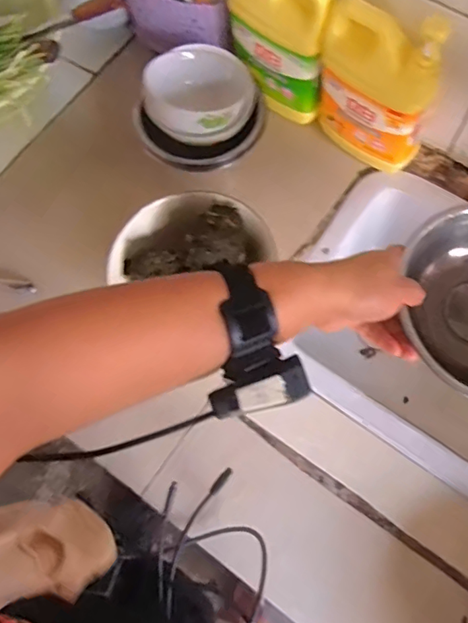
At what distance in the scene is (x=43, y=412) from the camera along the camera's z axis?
28.9cm

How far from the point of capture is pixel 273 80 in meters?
0.657

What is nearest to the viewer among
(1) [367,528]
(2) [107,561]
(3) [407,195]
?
(2) [107,561]

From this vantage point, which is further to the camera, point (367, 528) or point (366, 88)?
point (367, 528)

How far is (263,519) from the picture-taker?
59.9 centimetres

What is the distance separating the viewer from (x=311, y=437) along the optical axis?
624 mm

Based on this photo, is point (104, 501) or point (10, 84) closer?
point (10, 84)

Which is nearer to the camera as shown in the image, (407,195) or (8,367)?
(8,367)

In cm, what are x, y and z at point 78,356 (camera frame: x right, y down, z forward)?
(-8.8, 2.5, 29.8)

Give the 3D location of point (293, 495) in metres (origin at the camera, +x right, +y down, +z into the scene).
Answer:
(0.075, 0.223, 0.621)

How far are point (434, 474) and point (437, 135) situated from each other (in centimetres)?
43.9

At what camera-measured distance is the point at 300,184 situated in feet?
2.275

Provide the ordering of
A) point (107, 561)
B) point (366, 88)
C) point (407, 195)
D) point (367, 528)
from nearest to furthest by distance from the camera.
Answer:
point (107, 561) < point (366, 88) < point (367, 528) < point (407, 195)

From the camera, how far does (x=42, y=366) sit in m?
0.287

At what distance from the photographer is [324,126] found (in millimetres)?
699

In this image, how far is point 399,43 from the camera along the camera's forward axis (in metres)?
0.502

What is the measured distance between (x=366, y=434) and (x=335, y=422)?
41mm

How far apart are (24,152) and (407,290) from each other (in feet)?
1.990

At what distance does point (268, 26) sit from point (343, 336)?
449 millimetres

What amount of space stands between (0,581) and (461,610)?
503 millimetres

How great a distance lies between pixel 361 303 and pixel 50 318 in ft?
0.679

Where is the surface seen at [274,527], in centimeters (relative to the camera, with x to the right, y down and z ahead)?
(5.1, 25.2, 60.2)

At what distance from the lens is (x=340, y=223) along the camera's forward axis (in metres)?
0.674
